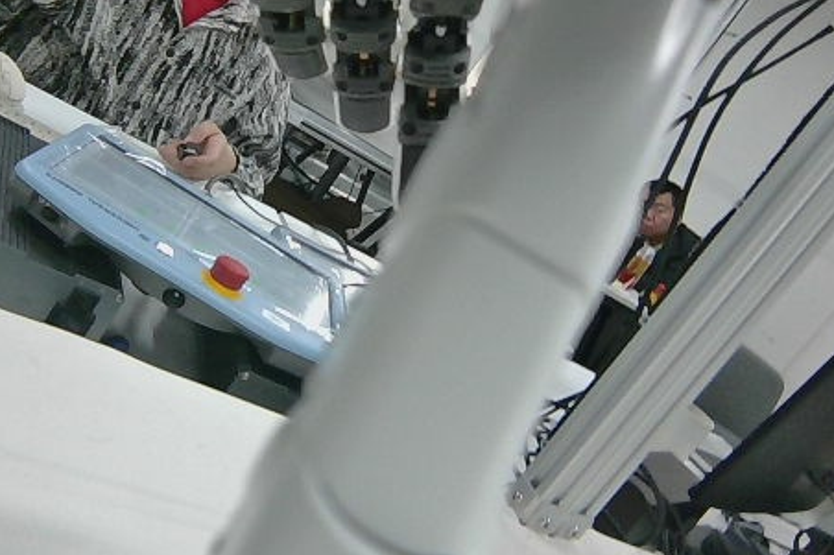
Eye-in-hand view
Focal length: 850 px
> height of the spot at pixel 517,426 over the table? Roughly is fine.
236 millimeters.
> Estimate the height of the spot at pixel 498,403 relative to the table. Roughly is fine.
237 millimeters.
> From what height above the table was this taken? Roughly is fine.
257 millimeters.
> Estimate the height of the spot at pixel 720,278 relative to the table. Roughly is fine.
238 millimeters.
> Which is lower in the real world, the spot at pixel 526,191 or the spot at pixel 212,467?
The spot at pixel 212,467.
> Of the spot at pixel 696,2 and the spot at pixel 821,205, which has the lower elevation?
The spot at pixel 696,2.
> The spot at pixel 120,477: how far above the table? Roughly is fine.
0 millimeters.
